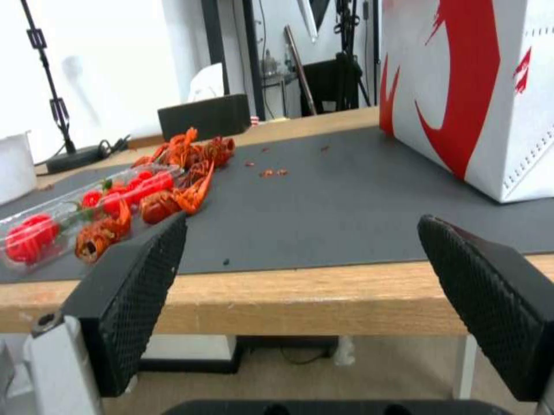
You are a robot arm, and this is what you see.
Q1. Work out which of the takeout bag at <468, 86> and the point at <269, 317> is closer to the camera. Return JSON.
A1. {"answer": "point at <269, 317>"}

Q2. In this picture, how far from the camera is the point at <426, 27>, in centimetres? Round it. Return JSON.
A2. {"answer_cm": 30}

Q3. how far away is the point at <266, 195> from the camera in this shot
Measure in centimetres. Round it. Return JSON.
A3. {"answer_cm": 35}

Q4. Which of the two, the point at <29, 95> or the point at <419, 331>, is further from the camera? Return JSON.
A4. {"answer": "point at <29, 95>"}

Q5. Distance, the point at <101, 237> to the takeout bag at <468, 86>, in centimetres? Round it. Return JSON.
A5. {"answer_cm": 35}

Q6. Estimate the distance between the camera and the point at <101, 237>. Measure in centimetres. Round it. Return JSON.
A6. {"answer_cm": 26}

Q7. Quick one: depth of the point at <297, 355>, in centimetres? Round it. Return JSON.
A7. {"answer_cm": 120}

